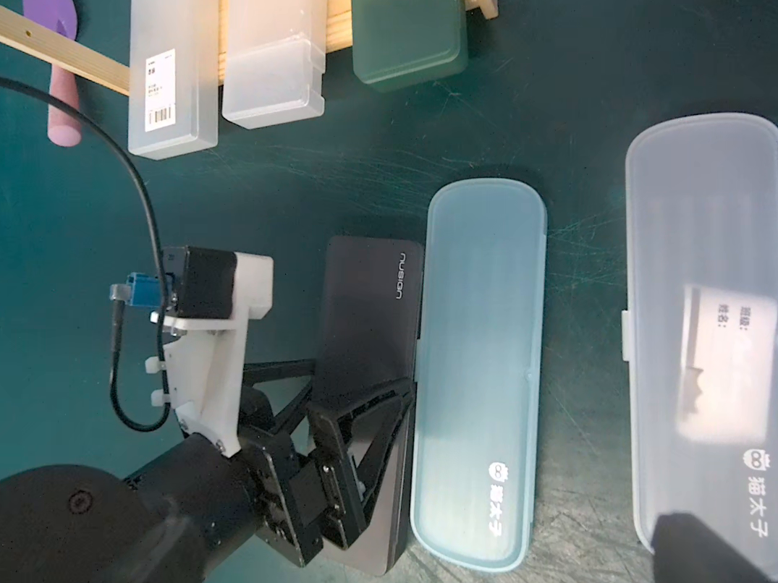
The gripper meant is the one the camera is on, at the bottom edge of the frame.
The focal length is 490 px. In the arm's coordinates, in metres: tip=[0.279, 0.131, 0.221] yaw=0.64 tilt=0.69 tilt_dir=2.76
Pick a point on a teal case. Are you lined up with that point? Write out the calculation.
Teal case: pixel (485, 223)
Where the gripper would land if lowered vertically: (559, 413)
Error right in the picture ≈ -0.039 m
Error up in the picture ≈ 0.106 m
Picture right, in the arm's axes = (cos(yaw), sin(yaw)) = (cos(0.64), sin(0.64)) = (0.802, 0.597)
Picture up, in the arm's axes = (-sin(yaw), cos(yaw)) = (-0.597, 0.802)
Move = error right × picture right + error up × picture up = -0.039 × (0.802, 0.597) + 0.106 × (-0.597, 0.802) = (-0.095, 0.062) m
Goal = tip + move = (0.279, 0.131) + (-0.095, 0.062) = (0.184, 0.193) m
Length of the move = √((-0.095)² + 0.062²) = 0.113 m
Lined up (within 0.02 m)? 0.113 ≥ 0.02, so no
